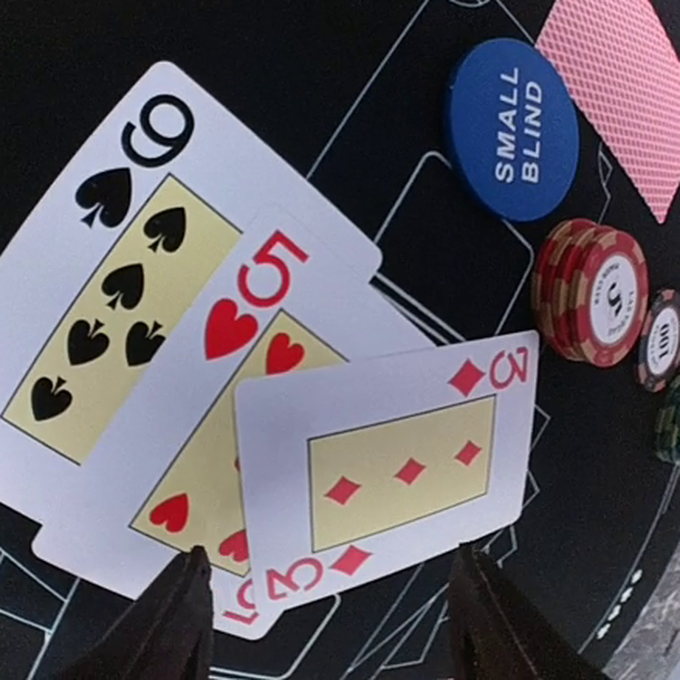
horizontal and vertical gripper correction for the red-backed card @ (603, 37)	Right 3.5 in, up 4.2 in.
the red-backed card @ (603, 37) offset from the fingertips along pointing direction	4.1 in.
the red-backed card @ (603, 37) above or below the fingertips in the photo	Above.
